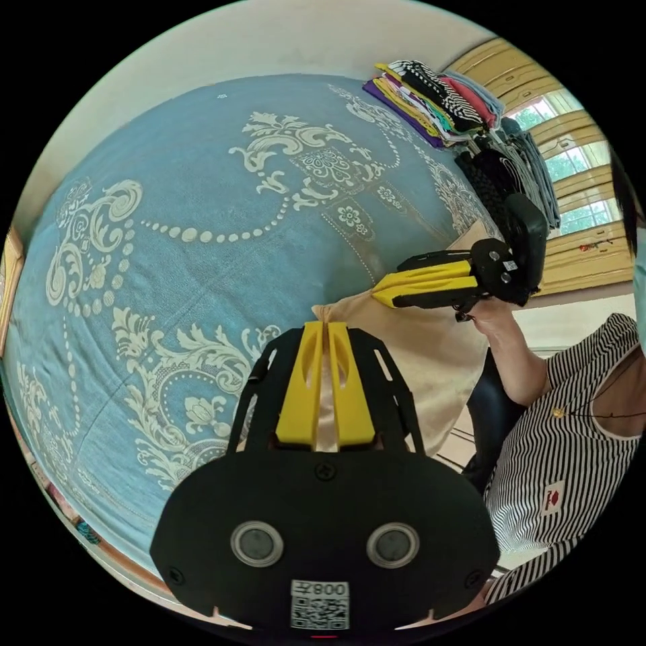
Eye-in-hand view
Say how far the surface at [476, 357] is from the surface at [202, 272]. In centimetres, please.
approx. 60.5 centimetres
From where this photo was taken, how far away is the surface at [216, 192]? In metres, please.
approx. 0.235 metres
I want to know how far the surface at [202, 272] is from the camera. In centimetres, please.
approx. 22.9 centimetres
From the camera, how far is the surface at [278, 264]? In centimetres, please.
approx. 27.0 centimetres
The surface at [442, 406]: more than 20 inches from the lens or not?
no
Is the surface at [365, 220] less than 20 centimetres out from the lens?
no
